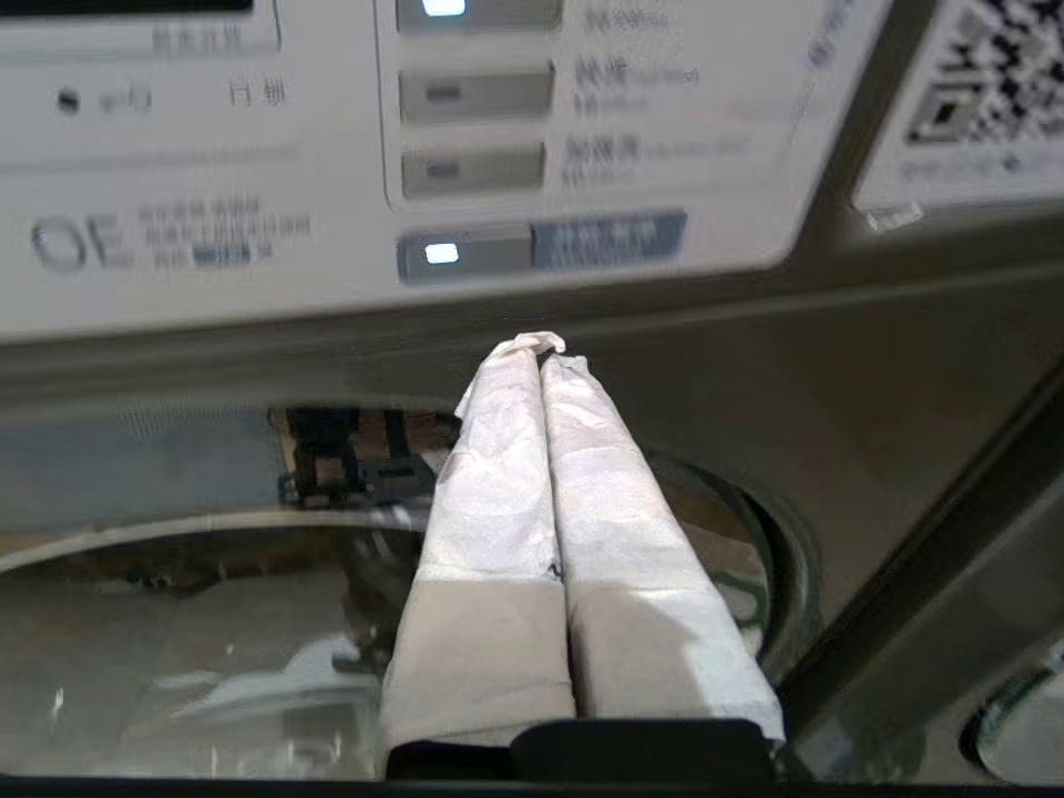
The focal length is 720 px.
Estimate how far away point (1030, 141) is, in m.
0.169
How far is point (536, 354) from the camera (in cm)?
12.4
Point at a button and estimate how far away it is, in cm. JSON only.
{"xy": [443, 98], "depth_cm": 11.9}
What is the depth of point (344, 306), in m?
0.149
